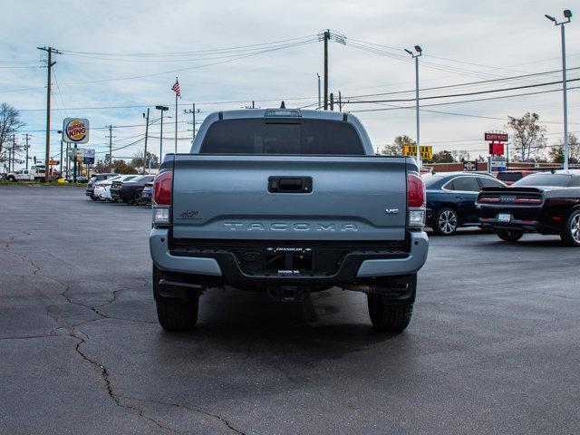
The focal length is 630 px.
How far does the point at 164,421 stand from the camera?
142 inches

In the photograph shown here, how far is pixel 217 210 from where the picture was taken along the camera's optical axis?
194 inches

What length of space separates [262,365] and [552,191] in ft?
33.6

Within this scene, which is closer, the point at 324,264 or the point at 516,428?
the point at 516,428

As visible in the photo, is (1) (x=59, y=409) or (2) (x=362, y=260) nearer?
(1) (x=59, y=409)

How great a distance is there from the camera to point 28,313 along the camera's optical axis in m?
6.50

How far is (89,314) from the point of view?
653 cm

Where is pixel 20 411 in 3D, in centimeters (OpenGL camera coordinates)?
(-159, -115, -374)

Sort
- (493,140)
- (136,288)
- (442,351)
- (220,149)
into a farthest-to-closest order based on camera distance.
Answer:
(493,140)
(136,288)
(220,149)
(442,351)

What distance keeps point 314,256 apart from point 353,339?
3.49 ft

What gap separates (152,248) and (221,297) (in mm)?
2677

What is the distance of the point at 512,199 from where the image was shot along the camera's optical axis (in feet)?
44.0

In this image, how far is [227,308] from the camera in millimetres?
6922

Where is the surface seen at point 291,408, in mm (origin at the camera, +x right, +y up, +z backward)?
(8, -1155, -3842)

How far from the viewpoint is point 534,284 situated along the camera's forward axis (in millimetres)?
8641

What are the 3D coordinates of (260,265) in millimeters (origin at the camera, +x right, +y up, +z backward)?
(-230, -379, -4961)

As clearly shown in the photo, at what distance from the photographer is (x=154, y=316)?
6434mm

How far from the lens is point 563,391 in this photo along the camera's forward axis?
4.21 m

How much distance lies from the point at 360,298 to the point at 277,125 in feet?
7.77

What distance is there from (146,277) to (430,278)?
13.2 ft

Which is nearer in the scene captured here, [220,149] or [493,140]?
[220,149]

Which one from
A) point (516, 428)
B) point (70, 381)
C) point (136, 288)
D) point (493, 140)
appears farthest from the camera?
point (493, 140)

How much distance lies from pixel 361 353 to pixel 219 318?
72.1 inches
